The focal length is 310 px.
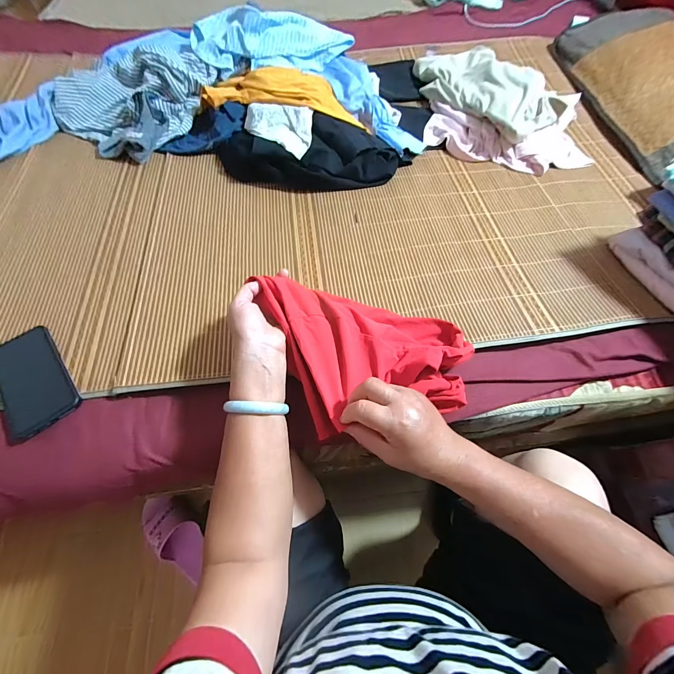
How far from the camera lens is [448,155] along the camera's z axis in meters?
0.72

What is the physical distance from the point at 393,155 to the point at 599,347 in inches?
20.25

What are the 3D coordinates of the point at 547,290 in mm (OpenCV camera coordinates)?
(361, -79, 531)

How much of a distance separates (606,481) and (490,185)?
0.61 metres

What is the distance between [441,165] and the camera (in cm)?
70.2

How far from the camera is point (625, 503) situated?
0.49m

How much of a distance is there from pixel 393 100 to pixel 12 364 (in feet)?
3.14

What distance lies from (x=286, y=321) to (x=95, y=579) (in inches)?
30.68

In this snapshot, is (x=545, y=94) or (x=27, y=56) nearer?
(x=545, y=94)

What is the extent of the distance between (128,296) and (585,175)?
0.96 meters

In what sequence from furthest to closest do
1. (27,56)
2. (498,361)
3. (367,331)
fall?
(27,56) > (498,361) > (367,331)

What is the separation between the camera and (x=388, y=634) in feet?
0.88

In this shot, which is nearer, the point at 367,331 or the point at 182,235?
the point at 367,331

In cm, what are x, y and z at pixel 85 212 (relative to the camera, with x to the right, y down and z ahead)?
(-47.3, -23.5, 58.2)

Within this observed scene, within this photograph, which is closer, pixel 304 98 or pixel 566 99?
pixel 304 98

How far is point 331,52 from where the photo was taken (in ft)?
2.32

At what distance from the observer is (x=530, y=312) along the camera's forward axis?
50.7 cm

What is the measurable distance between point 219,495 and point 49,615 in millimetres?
727

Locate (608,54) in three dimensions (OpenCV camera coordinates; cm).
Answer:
(69.9, -72.9, 79.6)

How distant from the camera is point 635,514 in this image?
484mm

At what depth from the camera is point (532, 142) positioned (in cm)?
70.7

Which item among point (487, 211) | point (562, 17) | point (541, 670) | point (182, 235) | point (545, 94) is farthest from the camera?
point (562, 17)

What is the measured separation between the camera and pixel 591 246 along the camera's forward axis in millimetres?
581
